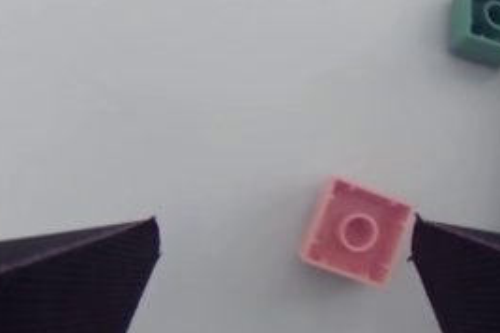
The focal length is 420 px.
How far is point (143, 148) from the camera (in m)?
0.165
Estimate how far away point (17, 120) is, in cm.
16.4
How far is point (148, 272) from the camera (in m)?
0.102
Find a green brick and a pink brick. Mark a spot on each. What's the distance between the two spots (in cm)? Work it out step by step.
Green brick: at (485, 38), depth ≈ 15.7 cm
Pink brick: at (362, 217), depth ≈ 14.2 cm
Offset in the image plane ≈ 8.7 cm
Depth offset = 15.7 - 14.2 = 1.5 cm
Total distance = sqrt(offset in the image plane^2 + depth offset^2) = sqrt(8.7^2 + 1.5^2) = 8.8 cm
